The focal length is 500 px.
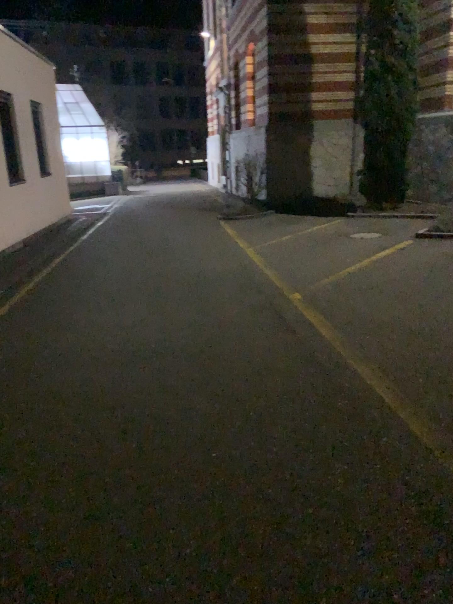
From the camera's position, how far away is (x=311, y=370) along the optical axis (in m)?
3.50

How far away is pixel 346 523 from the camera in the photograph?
2.07 m

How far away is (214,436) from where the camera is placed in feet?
9.12

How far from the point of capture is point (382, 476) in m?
2.33

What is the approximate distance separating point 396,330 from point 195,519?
101 inches

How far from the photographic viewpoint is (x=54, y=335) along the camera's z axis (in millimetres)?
4512

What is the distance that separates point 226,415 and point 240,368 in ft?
2.17

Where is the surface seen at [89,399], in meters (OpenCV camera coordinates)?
(-0.89, 0.68, 3.30)

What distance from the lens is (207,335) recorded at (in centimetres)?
429

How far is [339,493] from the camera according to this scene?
225cm

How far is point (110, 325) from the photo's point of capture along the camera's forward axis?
15.3ft

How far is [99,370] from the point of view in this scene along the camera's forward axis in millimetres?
3727

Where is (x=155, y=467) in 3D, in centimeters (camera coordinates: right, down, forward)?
(-35, 87, 253)

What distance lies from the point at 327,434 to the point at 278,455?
0.33 metres

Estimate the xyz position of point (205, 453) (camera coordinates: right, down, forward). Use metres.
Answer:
(-0.11, 0.83, 2.63)

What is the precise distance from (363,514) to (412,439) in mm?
618

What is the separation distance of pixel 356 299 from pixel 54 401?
117 inches
